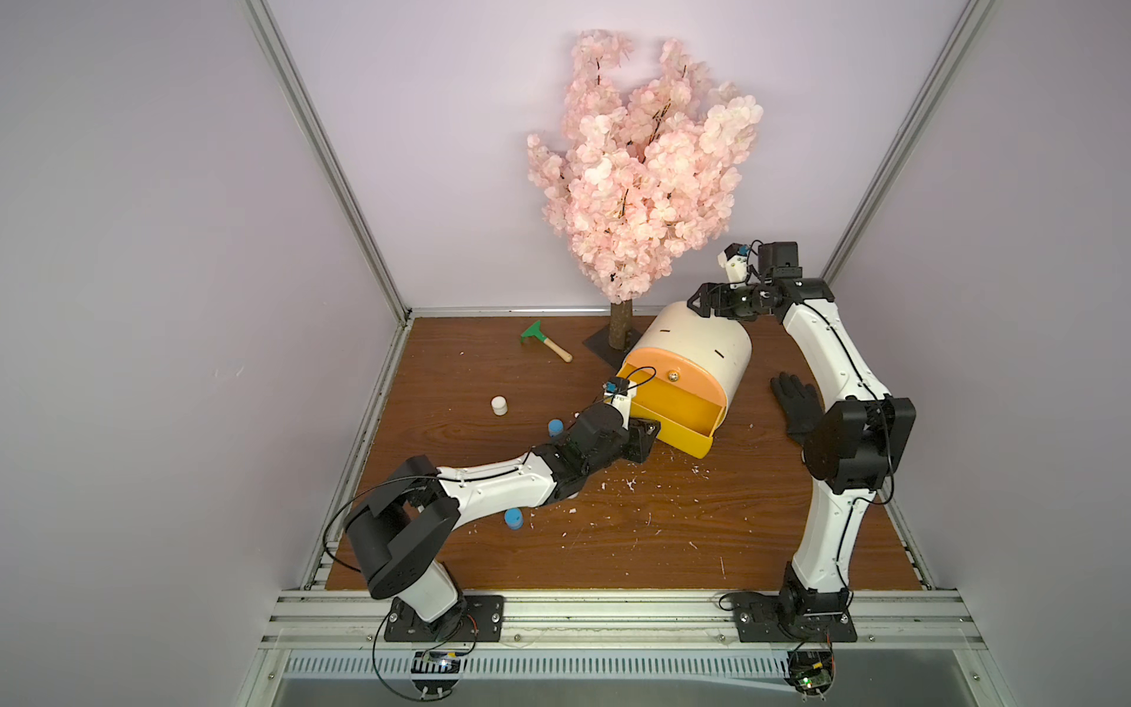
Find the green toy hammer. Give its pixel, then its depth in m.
(536, 329), 1.150 m
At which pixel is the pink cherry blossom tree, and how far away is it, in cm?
(624, 209), 68.4 cm
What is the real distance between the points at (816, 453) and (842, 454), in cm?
3.5
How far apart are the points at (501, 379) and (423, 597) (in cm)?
58.5
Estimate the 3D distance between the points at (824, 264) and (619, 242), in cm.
70.2
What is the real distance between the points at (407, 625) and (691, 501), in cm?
57.4
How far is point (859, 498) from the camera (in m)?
0.57
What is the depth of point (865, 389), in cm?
53.5
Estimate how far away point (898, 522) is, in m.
0.90
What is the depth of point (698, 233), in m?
0.71
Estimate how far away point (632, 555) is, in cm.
81.6
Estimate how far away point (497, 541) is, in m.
0.84
